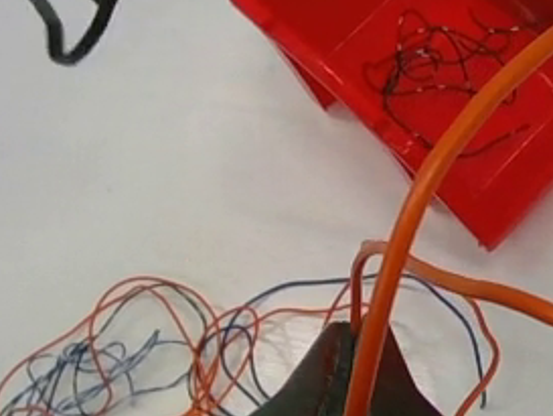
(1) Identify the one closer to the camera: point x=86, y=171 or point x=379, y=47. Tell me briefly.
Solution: Checking point x=86, y=171 against point x=379, y=47, the one with less depth is point x=379, y=47.
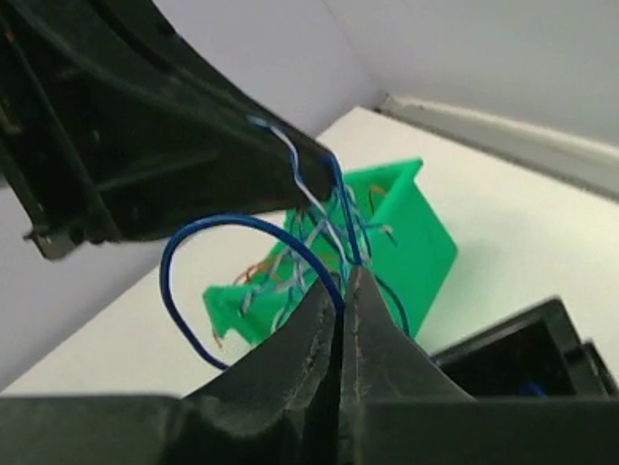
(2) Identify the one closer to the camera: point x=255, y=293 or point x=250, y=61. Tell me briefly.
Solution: Checking point x=255, y=293 against point x=250, y=61, the one with less depth is point x=255, y=293.
